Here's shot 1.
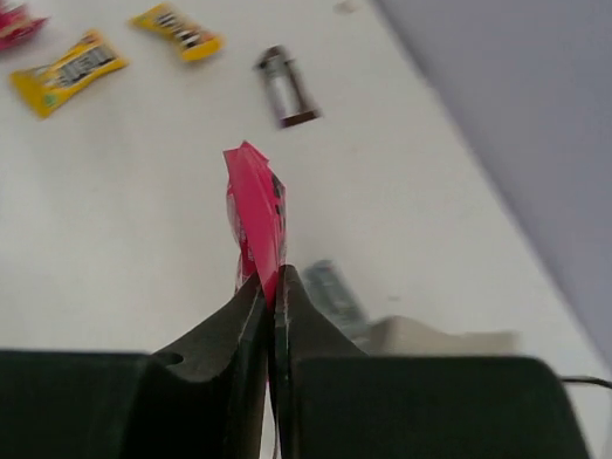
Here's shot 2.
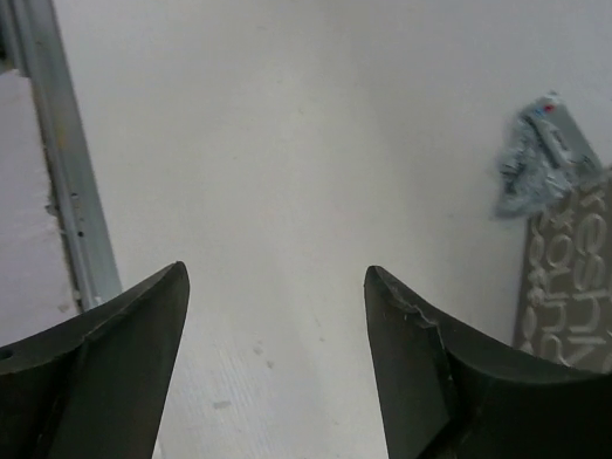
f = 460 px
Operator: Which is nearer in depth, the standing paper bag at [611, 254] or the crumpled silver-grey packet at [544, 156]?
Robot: standing paper bag
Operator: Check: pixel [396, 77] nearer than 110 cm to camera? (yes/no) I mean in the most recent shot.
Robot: yes
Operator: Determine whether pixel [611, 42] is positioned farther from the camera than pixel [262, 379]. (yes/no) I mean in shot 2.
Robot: yes
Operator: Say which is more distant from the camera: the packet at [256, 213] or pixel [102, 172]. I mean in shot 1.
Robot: pixel [102, 172]
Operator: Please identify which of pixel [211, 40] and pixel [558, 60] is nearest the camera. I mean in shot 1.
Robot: pixel [558, 60]
